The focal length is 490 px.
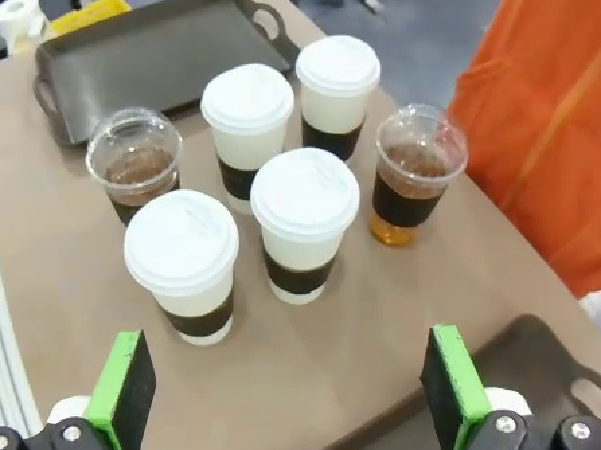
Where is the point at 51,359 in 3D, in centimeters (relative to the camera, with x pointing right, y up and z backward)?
(-26.4, -14.6, -45.9)

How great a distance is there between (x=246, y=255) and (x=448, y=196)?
26.9 centimetres

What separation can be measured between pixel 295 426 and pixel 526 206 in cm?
40.3

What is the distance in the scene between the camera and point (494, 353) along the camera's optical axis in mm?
481

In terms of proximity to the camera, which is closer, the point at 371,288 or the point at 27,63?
the point at 371,288

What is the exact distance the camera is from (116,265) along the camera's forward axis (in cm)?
52.9

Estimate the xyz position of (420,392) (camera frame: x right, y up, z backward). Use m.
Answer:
(0.116, -0.164, -0.446)

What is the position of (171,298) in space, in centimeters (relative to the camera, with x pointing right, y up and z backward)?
(-10.0, -5.8, -36.7)

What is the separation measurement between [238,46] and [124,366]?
72.7 centimetres

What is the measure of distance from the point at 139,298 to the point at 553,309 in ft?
1.569

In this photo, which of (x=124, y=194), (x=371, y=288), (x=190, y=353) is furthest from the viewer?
(x=371, y=288)

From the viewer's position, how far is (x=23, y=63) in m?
0.728

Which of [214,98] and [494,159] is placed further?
[494,159]

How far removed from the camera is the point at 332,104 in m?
0.494

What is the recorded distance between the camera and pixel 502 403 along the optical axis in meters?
0.101

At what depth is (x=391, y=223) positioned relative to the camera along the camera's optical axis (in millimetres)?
516

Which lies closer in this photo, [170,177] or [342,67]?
[170,177]

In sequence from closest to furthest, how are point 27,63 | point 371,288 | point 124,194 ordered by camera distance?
point 124,194 → point 371,288 → point 27,63

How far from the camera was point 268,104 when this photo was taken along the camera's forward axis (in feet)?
1.459

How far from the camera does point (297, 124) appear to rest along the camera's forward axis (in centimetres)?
66.7

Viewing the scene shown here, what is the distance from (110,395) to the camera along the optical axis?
103mm

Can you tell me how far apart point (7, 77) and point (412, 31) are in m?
2.103

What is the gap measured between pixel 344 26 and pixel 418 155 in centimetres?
213.6
